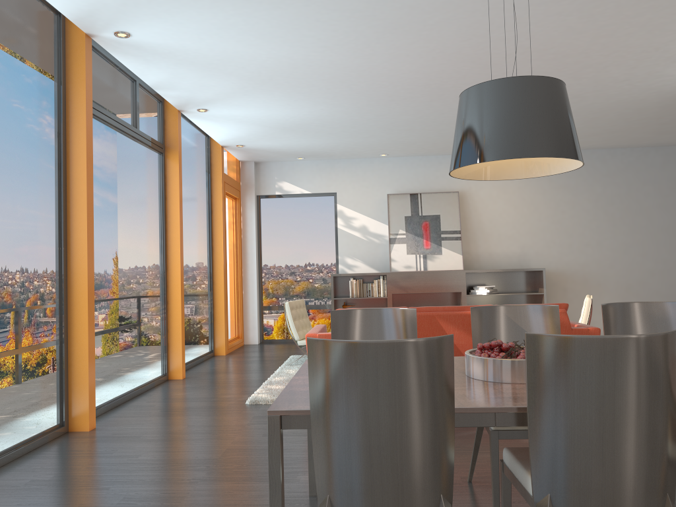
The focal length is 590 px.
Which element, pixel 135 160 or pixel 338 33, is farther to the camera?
pixel 135 160

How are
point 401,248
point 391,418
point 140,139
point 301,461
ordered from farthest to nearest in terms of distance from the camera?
point 401,248
point 140,139
point 301,461
point 391,418

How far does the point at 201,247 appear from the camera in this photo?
328 inches

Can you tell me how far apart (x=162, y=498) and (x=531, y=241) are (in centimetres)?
812

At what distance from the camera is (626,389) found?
1729 millimetres

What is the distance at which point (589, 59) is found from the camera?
18.3 ft

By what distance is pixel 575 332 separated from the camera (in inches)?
201

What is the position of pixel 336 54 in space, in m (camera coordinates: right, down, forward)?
(-0.01, -1.75, 5.29)

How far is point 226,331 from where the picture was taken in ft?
29.0

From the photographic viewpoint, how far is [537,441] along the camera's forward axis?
1853 millimetres

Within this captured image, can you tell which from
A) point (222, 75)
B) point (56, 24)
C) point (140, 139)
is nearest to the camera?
point (56, 24)

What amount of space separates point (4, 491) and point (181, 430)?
138 centimetres

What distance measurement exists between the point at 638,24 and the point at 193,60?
12.6ft

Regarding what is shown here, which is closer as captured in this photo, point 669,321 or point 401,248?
point 669,321

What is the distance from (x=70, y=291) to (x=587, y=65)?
5.16m

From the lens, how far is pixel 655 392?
175 cm

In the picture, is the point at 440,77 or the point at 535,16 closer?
the point at 535,16

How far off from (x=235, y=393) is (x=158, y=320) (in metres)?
1.40

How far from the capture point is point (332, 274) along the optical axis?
941 centimetres

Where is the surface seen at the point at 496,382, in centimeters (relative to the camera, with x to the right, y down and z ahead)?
(64, 54, 237)

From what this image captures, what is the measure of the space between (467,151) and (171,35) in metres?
3.30

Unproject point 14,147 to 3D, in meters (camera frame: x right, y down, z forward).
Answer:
(-2.22, -0.69, 4.03)

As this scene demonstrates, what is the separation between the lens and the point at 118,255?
5.61m
